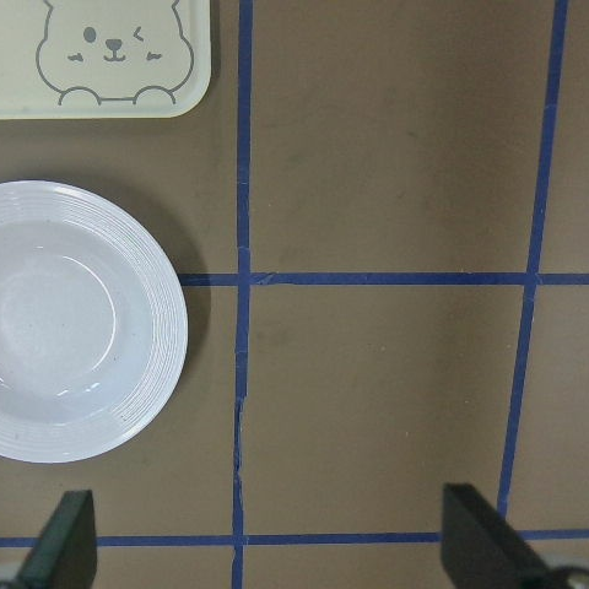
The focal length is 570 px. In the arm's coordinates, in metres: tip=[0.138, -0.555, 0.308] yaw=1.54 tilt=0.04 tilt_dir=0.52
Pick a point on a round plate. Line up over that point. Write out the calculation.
Round plate: at (41, 312)
Where the gripper would land: (228, 308)
Offset right in the image: about -0.151 m
Offset up in the image: about 0.002 m
Image right, in the arm's axes = (cos(yaw), sin(yaw)) = (cos(1.54), sin(1.54)) = (0.031, 1.000)
Image up, in the arm's axes = (-sin(yaw), cos(yaw)) = (-1.000, 0.031)
Move = offset right * image right + offset up * image up = -0.151 * (0.031, 1.000) + 0.002 * (-1.000, 0.031) = (-0.007, -0.151) m
Goal = tip + move = (0.138, -0.555) + (-0.007, -0.151) = (0.131, -0.706) m
Distance to move = sqrt((-0.007)^2 + (-0.151)^2) = 0.151 m
Lined up before moving (within 0.02 m)? 0.151 >= 0.02, so no
